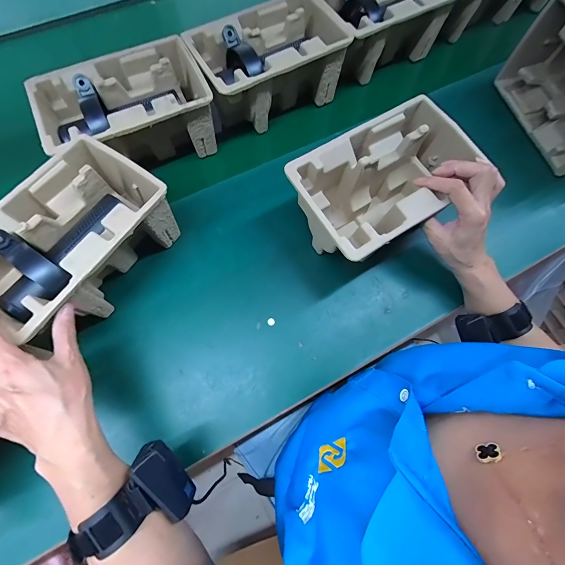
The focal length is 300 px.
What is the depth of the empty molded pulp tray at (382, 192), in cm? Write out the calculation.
Edges: (312, 245), (482, 152)
Real span ~ 26.1 cm
Apparent span = sqrt((482 - 312)**2 + (245 - 152)**2) = 194 px
Distance = focal length * real span / apparent span = 300 * 26.1 / 194 = 40.4 cm
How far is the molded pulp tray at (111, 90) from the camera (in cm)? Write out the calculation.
Edges: (28, 97), (213, 97)
Real span ~ 27.8 cm
Apparent span = 213 - 28 = 185 px
Distance = focal length * real span / apparent span = 300 * 27.8 / 185 = 45.1 cm
